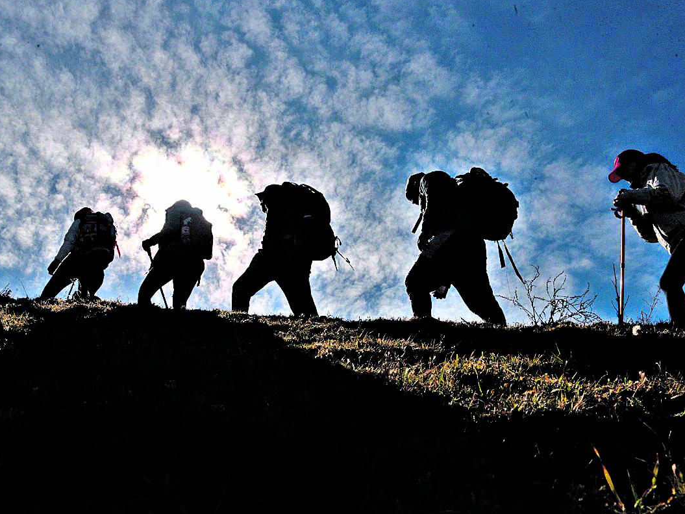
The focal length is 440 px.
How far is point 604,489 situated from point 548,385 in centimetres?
137

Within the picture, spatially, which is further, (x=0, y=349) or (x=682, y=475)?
(x=0, y=349)

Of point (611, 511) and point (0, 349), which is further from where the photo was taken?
point (0, 349)

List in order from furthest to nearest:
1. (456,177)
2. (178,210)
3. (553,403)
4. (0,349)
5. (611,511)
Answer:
(178,210) > (456,177) > (0,349) > (553,403) > (611,511)

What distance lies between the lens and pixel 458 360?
150 inches

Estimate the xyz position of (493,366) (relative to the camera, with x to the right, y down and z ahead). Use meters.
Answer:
(1.26, 0.91, 3.65)

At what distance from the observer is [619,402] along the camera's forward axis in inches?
105

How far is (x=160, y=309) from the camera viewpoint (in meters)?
6.34

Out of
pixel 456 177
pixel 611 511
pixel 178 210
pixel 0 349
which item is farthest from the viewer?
pixel 178 210

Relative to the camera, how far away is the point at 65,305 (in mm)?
6624

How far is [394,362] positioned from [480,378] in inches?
31.8

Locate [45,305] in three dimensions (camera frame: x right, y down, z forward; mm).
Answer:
(-4336, 704, 6646)

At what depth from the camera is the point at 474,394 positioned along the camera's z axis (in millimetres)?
2911

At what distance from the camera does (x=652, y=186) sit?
6.08m

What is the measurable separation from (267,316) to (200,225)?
141 inches

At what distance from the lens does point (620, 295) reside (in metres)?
7.40

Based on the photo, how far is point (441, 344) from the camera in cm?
469

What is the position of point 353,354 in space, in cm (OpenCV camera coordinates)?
(11, 91, 414)

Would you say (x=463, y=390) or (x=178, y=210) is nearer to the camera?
(x=463, y=390)

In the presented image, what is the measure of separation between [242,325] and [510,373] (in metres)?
3.29

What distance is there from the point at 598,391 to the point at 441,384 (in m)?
1.03

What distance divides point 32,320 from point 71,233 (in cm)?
722

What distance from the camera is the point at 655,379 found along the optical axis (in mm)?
3089
